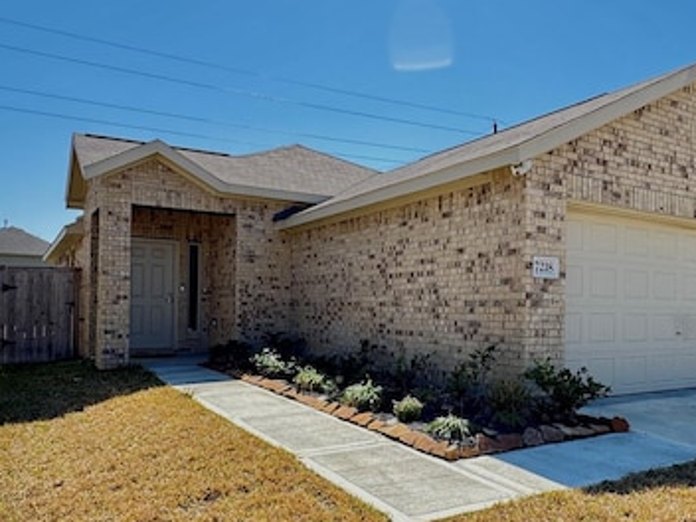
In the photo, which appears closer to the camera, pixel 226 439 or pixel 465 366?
pixel 226 439

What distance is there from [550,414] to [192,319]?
10.1 m

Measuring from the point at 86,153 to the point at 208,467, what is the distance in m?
9.50

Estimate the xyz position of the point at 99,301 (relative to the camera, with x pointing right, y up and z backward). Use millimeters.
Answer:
(-4232, -745, -11575)

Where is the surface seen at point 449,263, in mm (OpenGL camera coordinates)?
(1396, -45, -8212)

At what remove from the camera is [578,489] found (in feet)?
14.0

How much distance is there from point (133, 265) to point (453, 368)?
8.83 m

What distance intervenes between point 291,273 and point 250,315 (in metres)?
1.22

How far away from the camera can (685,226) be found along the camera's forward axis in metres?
8.66

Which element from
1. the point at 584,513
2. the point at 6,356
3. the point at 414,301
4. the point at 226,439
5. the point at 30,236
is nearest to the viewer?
the point at 584,513

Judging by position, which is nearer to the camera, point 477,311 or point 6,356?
point 477,311

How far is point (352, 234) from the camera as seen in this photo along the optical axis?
35.8ft

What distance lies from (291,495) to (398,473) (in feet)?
3.04

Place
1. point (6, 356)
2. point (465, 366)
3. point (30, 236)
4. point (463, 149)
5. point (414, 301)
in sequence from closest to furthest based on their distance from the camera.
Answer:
point (465, 366), point (414, 301), point (463, 149), point (6, 356), point (30, 236)

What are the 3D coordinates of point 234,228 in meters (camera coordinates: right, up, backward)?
(-2.16, 0.62, -12.85)

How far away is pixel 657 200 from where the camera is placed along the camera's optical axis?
317 inches

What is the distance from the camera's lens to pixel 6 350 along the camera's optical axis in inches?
521

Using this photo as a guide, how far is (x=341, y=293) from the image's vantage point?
11.1 meters

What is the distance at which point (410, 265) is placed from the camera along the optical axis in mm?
9110

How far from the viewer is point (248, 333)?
492 inches

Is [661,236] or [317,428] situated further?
[661,236]

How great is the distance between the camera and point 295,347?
39.2 ft

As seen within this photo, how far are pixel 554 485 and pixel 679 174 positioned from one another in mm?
5828
